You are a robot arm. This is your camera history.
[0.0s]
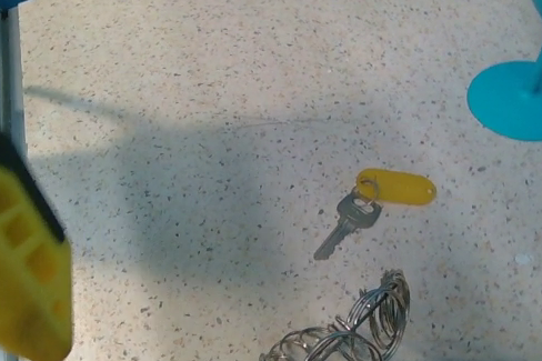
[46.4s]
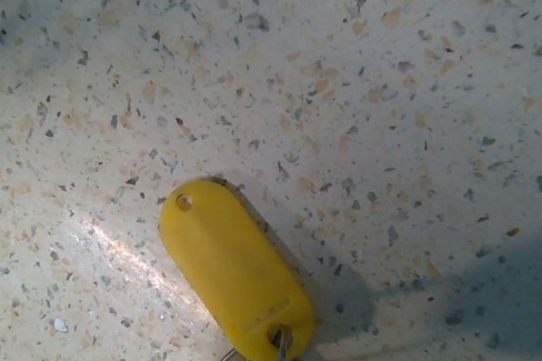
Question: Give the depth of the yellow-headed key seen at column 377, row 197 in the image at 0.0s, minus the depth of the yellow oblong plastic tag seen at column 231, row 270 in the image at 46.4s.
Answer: 17.3 cm

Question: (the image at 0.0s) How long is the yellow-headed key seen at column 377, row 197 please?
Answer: 5.0 cm

